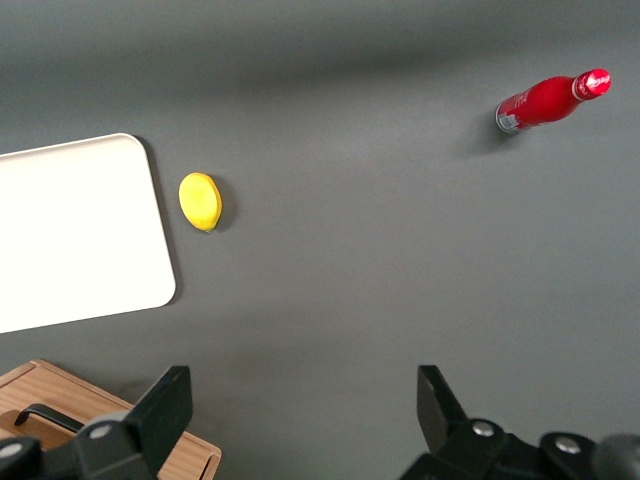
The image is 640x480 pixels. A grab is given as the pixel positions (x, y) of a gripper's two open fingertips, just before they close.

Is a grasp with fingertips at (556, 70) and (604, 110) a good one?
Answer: Yes

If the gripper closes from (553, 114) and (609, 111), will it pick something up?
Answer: No

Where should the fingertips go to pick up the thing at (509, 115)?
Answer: [[575, 56], [580, 122]]

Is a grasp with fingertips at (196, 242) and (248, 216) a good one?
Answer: No

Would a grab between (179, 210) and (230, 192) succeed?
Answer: Yes

